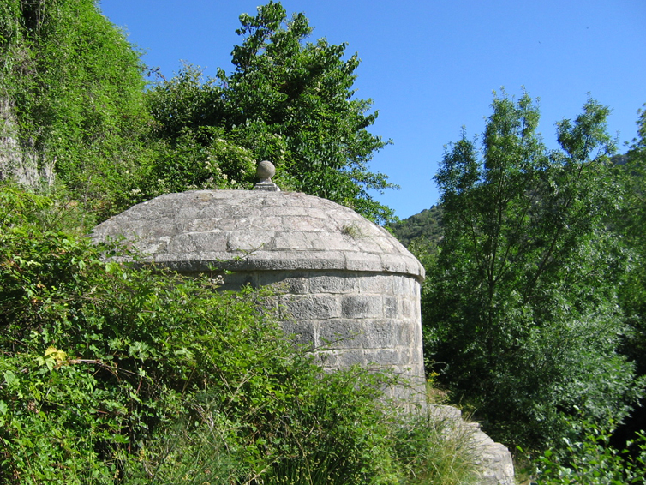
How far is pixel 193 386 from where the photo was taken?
3.50 m

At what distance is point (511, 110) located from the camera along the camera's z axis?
11270 millimetres

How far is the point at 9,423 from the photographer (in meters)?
2.55

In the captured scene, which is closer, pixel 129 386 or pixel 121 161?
pixel 129 386

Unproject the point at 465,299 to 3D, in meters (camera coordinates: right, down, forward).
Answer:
(2.88, 1.15, 11.17)

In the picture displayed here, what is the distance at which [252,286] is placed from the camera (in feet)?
14.8

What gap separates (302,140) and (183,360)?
812cm

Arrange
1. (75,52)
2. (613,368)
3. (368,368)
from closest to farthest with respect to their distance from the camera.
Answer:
(368,368)
(613,368)
(75,52)

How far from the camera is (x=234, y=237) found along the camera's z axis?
4.66 meters

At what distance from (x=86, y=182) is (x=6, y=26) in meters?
2.61

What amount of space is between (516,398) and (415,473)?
223 inches

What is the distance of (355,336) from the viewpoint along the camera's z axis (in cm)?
468

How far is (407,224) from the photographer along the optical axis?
2983 centimetres

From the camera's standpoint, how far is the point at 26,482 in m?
2.45

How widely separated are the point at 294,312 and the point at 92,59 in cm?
873

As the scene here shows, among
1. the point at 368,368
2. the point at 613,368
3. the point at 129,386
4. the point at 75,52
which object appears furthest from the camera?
the point at 75,52

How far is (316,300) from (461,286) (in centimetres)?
736

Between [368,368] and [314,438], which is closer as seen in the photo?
[314,438]

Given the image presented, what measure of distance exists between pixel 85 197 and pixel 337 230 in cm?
543

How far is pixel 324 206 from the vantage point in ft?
18.0

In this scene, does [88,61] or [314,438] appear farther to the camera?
[88,61]

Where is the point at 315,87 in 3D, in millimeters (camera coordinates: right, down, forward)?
(-158, -3359, 12047)

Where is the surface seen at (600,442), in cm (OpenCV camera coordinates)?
(445, 321, 888)
